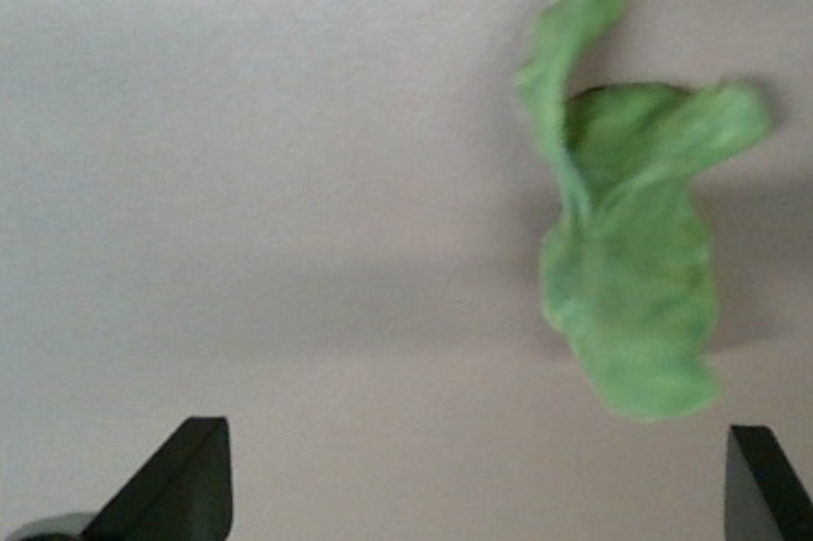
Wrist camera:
Prompt: How close are the fingertips to the lettuce at (631,248), distance-wise?
Response: 9.8 centimeters

